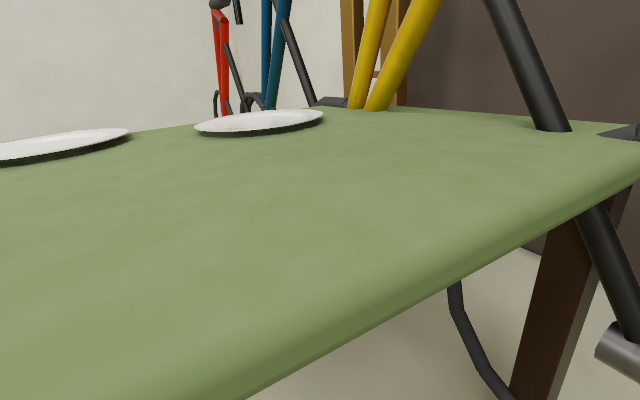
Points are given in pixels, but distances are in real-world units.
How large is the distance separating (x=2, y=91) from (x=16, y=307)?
4.672 meters

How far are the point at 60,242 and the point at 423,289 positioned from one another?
0.801 ft

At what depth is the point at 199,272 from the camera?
0.167m

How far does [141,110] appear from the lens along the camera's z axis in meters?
3.942

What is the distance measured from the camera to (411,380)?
0.872 m

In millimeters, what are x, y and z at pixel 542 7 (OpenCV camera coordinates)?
(810, -701, 1108)

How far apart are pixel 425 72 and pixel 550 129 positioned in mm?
1383

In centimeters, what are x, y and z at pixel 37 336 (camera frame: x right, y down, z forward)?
(-12.3, 5.9, 13.2)

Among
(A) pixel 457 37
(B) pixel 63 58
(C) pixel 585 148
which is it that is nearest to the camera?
(C) pixel 585 148

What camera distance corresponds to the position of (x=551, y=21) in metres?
1.095

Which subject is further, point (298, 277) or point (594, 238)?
point (594, 238)

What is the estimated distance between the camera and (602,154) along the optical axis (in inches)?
11.72

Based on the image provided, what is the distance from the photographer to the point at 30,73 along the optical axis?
10.931ft

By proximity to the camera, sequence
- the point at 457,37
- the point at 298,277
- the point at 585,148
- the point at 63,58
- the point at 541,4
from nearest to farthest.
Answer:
the point at 298,277, the point at 585,148, the point at 541,4, the point at 457,37, the point at 63,58

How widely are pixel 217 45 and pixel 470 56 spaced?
136.1 centimetres

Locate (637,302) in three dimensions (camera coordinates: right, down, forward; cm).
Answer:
(38.4, 12.4, 36.8)

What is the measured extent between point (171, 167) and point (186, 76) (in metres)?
4.345

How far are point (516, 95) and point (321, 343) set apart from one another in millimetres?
1469

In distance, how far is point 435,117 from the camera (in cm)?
55.8

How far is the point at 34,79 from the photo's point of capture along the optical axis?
132.35 inches

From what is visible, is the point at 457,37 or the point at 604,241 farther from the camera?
the point at 457,37

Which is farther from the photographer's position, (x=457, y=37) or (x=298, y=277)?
(x=457, y=37)

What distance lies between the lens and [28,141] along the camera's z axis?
0.596 meters
